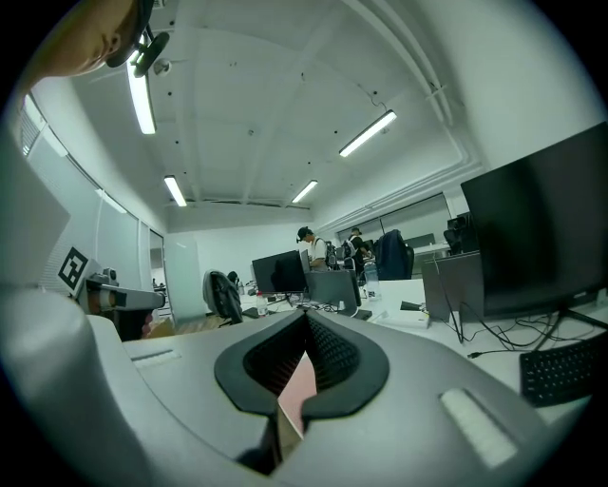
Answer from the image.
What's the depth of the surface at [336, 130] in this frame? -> roughly 242.6 centimeters
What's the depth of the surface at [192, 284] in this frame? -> roughly 314.7 centimeters
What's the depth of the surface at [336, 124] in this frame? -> roughly 226.9 centimeters
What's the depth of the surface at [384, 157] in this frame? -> roughly 297.3 centimeters
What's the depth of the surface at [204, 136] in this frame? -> roughly 200.8 centimeters
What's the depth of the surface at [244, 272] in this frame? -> roughly 403.8 centimeters
